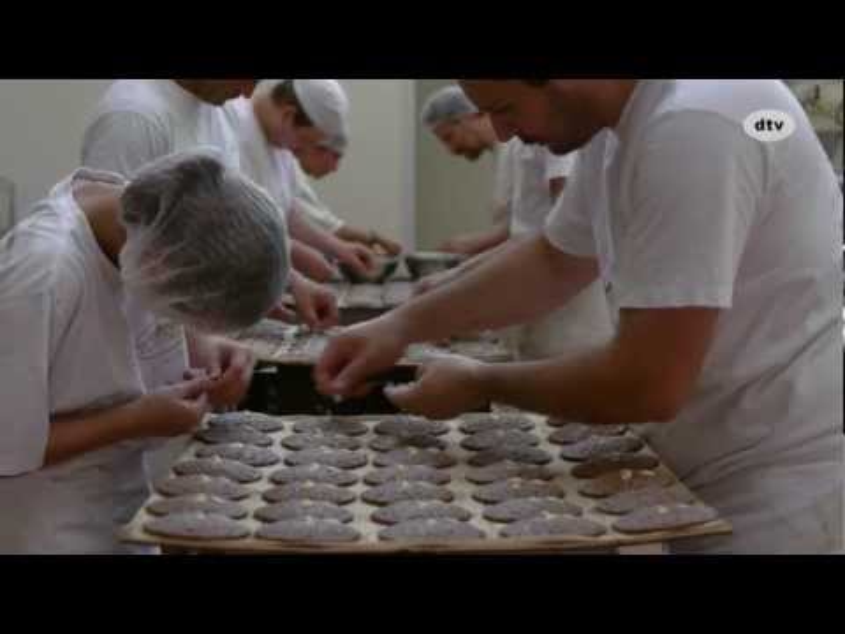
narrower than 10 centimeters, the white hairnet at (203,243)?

no

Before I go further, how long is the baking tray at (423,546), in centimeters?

72.9 centimeters

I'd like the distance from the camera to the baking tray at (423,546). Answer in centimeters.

190.7 centimeters

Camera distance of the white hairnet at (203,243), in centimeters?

203.4 centimeters

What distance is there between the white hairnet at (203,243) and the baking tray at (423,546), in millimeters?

479 millimeters

